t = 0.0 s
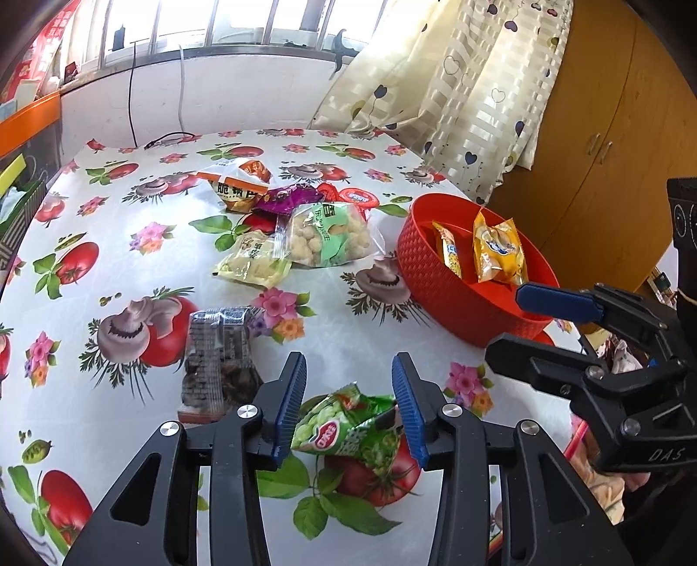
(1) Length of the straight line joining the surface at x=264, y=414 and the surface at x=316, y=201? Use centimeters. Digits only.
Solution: 23.1
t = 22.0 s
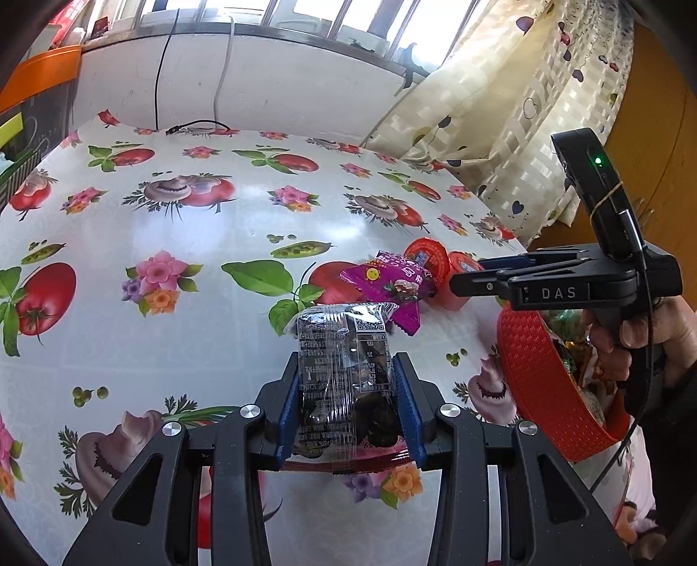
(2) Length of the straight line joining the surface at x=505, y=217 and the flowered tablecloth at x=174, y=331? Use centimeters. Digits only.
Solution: 84.9
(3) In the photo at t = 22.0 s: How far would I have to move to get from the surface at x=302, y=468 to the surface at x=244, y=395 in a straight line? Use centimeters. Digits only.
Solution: 4.3
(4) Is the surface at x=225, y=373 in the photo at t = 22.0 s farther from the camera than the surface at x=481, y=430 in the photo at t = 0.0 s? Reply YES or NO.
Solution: YES
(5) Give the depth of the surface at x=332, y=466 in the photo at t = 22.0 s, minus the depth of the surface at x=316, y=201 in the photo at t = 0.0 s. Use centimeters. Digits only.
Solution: -17.9
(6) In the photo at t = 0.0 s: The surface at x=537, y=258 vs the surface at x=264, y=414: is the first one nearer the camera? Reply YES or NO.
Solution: NO
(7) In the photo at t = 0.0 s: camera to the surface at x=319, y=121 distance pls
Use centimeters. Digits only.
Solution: 53.6
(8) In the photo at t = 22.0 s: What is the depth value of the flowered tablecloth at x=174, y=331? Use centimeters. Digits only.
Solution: 11.7
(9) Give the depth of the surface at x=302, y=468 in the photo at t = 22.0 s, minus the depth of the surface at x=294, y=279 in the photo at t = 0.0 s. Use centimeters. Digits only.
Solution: -13.0
